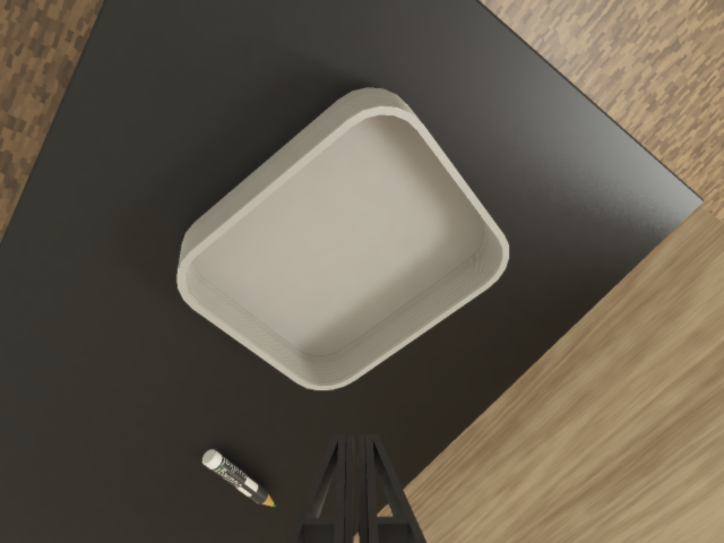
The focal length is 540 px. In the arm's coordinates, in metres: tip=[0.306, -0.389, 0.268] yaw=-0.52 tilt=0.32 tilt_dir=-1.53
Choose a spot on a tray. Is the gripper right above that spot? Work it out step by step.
Tray: at (342, 244)
Where the gripper would land: (276, 68)
Offset right in the picture ≈ 0.044 m
Offset up in the picture ≈ -0.150 m
Picture right, in the arm's axes = (cos(yaw), sin(yaw)) = (cos(-0.52), sin(-0.52)) = (0.868, -0.497)
Picture up, in the arm's axes = (-sin(yaw), cos(yaw)) = (0.497, 0.868)
Move = offset right × picture right + offset up × picture up = 0.044 × (0.868, -0.497) + (-0.150) × (0.497, 0.868) = (-0.036, -0.152) m
Goal = tip + move = (0.306, -0.389) + (-0.036, -0.152) = (0.270, -0.541) m
Length of the move = √((-0.036)² + (-0.152)²) = 0.156 m
Lined up (within 0.02 m)? 0.156 ≥ 0.02, so no
